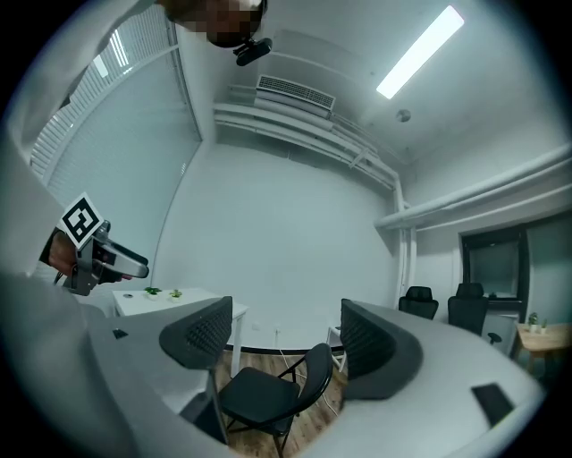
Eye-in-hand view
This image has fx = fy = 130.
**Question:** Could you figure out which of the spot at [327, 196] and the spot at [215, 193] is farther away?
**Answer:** The spot at [327, 196].

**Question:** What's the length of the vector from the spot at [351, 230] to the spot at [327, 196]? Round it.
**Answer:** 0.6 m.

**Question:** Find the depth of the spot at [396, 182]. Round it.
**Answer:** 1.7 m.

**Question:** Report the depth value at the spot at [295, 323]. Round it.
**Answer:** 1.5 m.

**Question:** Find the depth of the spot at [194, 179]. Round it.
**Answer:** 1.4 m.

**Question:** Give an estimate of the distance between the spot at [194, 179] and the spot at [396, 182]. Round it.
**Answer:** 2.9 m.

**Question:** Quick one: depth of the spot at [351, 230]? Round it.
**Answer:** 1.9 m.

